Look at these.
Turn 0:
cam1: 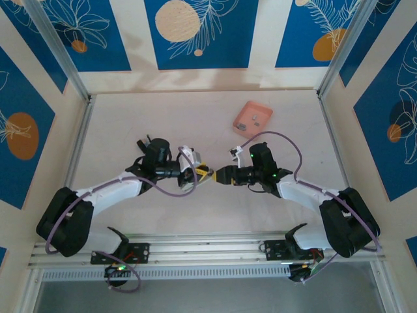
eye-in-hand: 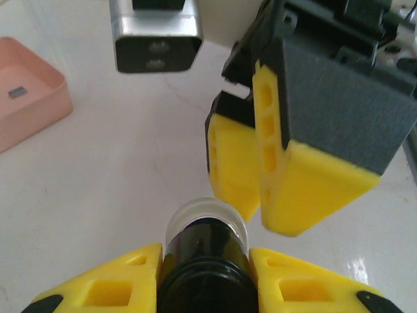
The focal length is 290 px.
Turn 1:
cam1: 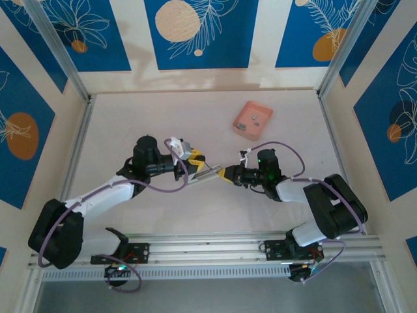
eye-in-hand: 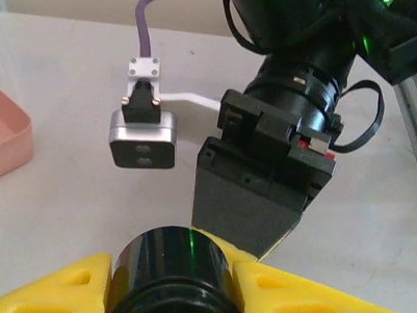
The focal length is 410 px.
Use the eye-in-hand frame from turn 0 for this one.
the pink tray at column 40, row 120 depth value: 337 mm.
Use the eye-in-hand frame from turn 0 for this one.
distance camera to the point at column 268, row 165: 108 mm.
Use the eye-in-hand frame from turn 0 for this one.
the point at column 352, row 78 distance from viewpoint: 98 mm.
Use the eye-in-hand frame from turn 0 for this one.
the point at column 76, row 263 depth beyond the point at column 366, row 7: 135 mm.
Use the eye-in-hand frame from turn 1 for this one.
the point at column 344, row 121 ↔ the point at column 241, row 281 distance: 453 mm.
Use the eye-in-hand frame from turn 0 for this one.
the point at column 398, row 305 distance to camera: 223 mm.
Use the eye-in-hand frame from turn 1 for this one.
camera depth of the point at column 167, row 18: 711 mm.
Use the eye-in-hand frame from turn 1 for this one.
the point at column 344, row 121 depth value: 501 mm.
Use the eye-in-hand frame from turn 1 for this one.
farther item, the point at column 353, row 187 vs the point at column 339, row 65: The point at column 353, row 187.
